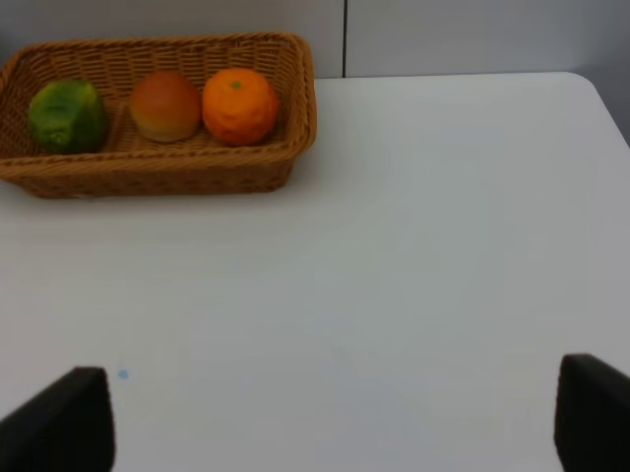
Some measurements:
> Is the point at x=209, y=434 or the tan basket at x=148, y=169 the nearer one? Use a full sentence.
From the camera's viewpoint, the closer of the point at x=209, y=434 and the tan basket at x=148, y=169 is the point at x=209, y=434.
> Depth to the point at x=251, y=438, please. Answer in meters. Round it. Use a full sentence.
Relative to the camera, the point at x=251, y=438 sits at a depth of 0.39 meters.
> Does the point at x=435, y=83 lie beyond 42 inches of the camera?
No.
